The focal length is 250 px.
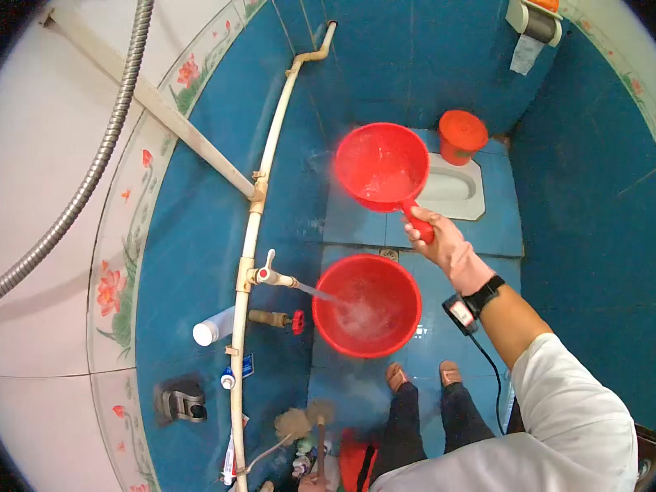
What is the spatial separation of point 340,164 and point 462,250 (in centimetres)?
33.3

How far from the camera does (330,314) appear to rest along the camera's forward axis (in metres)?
0.995

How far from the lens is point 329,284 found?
2.782 ft

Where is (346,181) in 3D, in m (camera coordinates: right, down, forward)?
(0.043, -0.150, 0.568)

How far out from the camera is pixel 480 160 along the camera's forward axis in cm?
112.0

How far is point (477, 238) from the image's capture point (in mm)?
1078

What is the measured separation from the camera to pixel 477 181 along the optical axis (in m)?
1.114

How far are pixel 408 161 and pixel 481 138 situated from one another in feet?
2.120

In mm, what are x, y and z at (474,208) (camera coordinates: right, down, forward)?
(735, -197, 1098)

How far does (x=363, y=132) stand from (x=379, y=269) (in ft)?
1.542

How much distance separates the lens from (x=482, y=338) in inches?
12.60

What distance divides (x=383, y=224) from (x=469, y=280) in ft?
2.842

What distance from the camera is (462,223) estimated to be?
44.56 inches

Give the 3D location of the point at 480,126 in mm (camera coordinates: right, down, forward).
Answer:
(722, -584, 938)

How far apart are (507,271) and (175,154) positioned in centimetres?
132.7

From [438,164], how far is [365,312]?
2.857ft

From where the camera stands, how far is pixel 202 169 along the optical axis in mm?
366

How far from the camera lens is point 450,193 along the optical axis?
1174 millimetres
